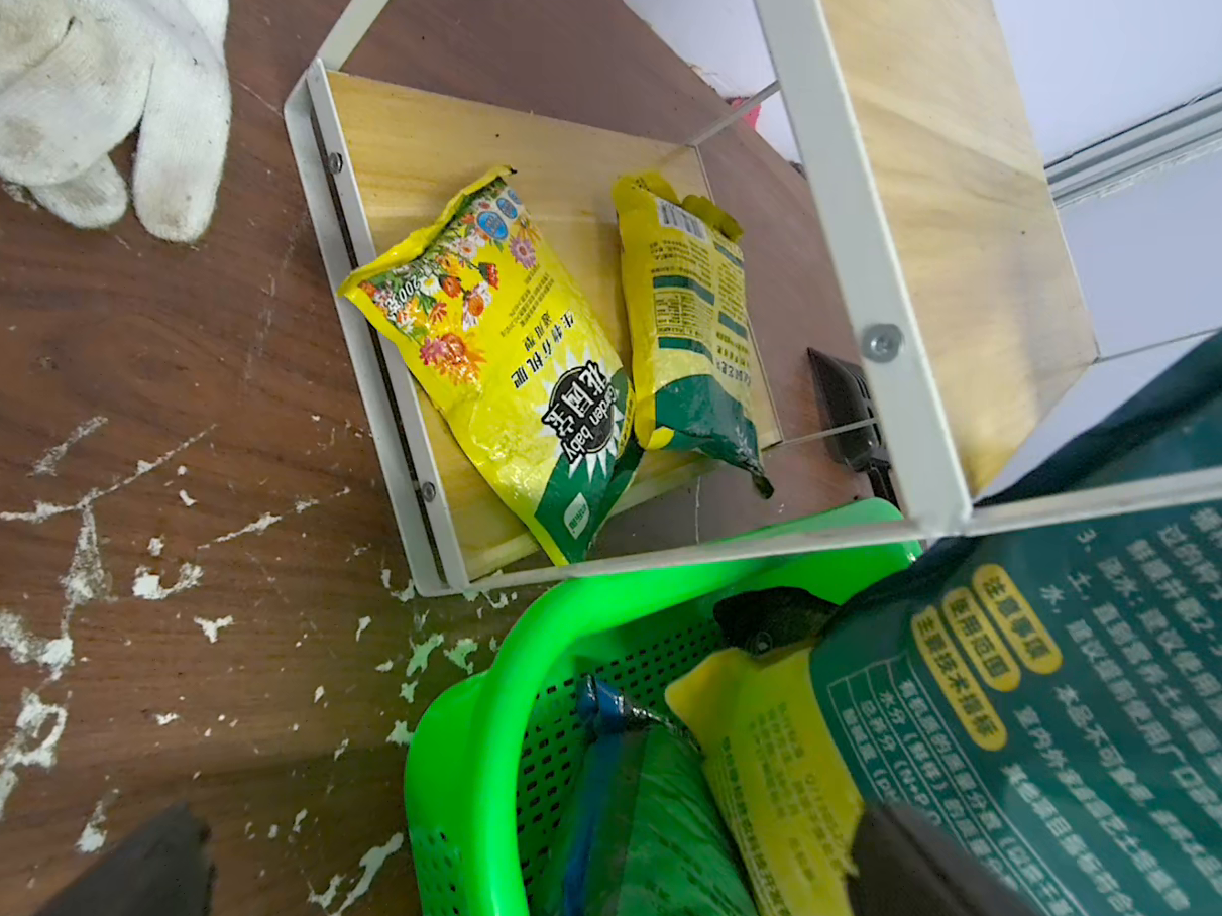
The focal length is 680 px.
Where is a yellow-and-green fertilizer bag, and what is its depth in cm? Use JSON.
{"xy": [487, 318], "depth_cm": 26.0}
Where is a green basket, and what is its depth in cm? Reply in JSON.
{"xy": [474, 809], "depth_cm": 17.2}
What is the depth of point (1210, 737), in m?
0.164
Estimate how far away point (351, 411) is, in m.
0.282
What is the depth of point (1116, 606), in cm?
17.9
